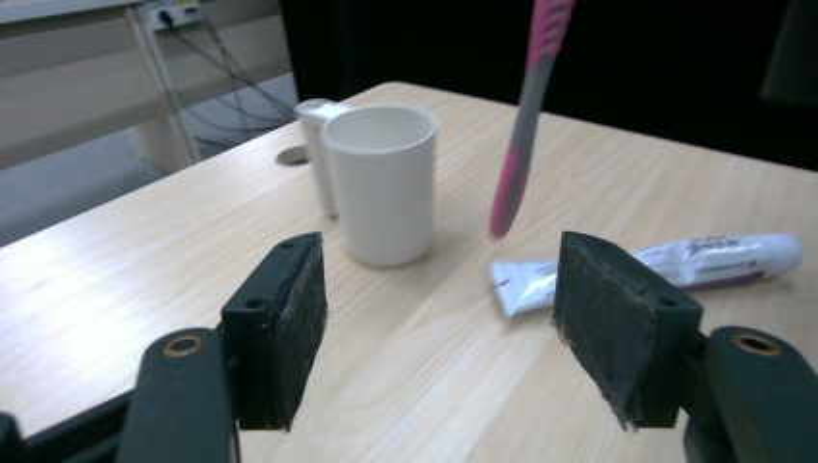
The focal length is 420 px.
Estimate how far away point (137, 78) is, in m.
1.380
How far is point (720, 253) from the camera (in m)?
0.263
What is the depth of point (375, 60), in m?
1.314
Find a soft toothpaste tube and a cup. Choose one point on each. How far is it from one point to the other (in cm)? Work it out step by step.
Soft toothpaste tube: pixel (732, 259), depth ≈ 26.3 cm
Cup: pixel (373, 201), depth ≈ 26.7 cm
Difference in the image plane ≈ 23.0 cm
Depth difference = 26.7 - 26.3 = 0.4 cm
Straight-line distance = √(difference in the image plane² + depth difference²) = √(23.0² + 0.4²) = 23.0 cm
